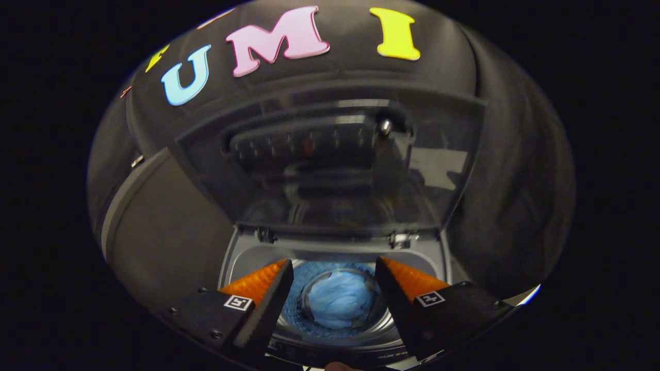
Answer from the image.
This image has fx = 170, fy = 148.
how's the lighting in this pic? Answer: pretty dim, with dark edges
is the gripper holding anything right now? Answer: no, nothing
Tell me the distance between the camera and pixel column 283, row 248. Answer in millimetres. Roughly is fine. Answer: 277mm
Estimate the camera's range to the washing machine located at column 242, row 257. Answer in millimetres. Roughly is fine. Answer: 266mm
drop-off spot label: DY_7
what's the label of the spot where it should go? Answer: it should go to the spot labelled DY_7.
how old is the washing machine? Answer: can't tell from the photo
